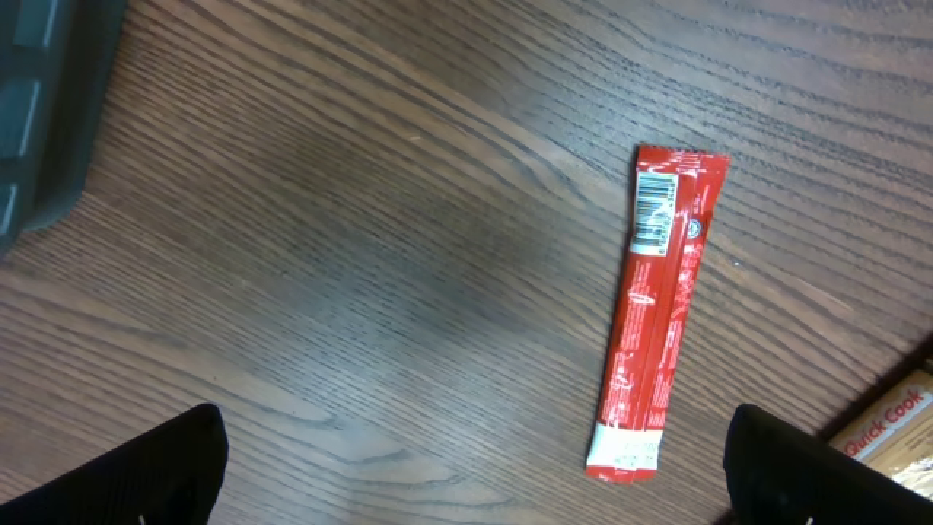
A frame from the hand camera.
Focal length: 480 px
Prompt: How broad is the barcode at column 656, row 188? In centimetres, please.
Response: 1.5 centimetres

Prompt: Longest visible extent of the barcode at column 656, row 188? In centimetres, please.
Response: 3.2 centimetres

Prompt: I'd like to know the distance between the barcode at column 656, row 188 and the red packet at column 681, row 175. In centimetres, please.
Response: 1.1 centimetres

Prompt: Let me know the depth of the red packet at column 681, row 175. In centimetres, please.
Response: 18.6 centimetres

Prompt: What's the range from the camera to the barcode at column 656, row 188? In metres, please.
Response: 0.188 metres

